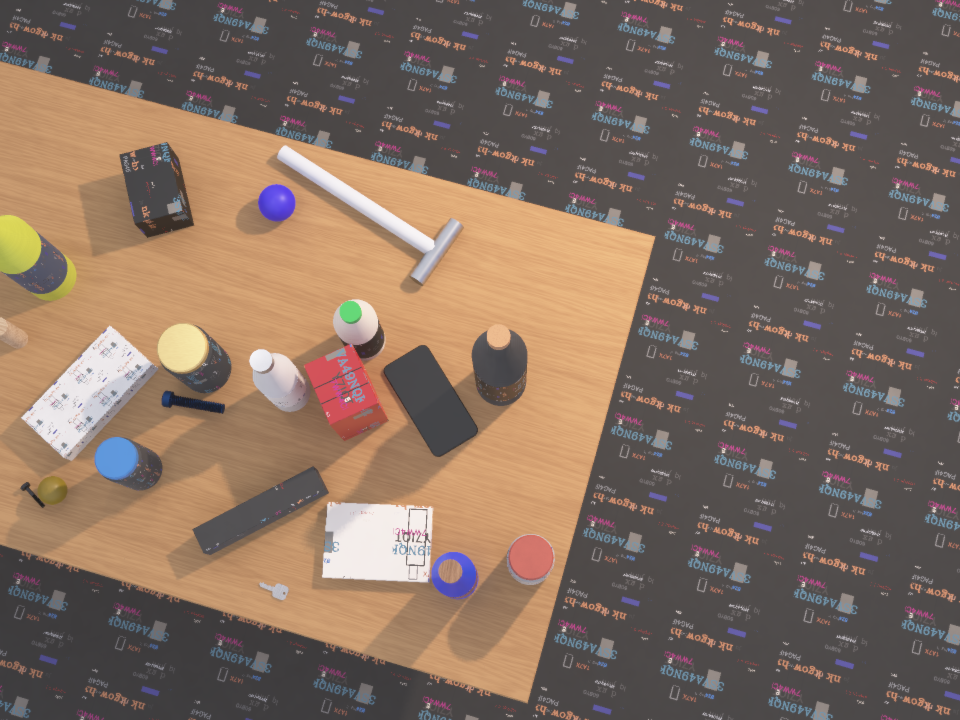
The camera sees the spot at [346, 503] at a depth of 1.9 m.
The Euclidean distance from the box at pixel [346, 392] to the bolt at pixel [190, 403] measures 0.3 m.
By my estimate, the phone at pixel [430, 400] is 1.9 m from the camera.
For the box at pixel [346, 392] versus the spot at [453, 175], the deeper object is the spot at [453, 175].
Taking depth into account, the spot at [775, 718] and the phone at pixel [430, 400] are 1.0 m apart.
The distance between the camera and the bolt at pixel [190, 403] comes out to 1.9 m.
